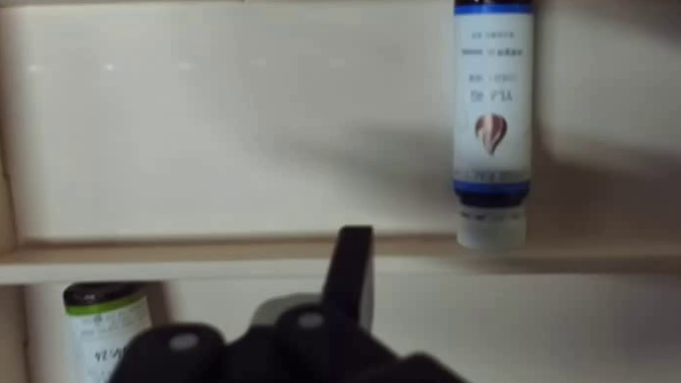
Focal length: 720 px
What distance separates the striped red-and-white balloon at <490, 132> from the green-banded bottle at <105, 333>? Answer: The direct distance between the striped red-and-white balloon at <490, 132> and the green-banded bottle at <105, 333> works out to 5.3 inches.
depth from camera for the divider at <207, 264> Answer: Seen from the camera, the divider at <207, 264> lies at a depth of 8.8 inches.
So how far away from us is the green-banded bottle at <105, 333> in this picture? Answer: The distance from the camera to the green-banded bottle at <105, 333> is 9.4 inches.
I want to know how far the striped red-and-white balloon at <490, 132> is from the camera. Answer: From the look of it, the striped red-and-white balloon at <490, 132> is 8.2 inches from the camera.
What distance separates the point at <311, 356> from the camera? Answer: In this image, the depth of the point at <311, 356> is roughly 4.3 inches.
